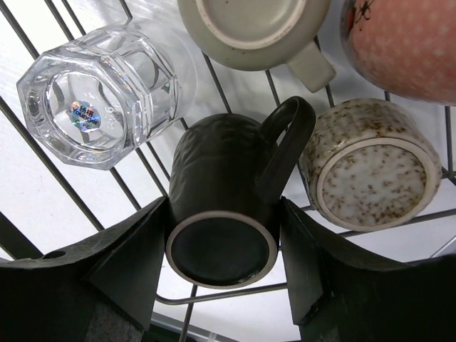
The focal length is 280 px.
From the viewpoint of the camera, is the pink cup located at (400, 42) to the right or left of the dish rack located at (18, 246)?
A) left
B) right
B
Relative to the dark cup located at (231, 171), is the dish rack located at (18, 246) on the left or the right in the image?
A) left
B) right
A
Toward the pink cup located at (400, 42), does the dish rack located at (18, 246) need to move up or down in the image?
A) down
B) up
B
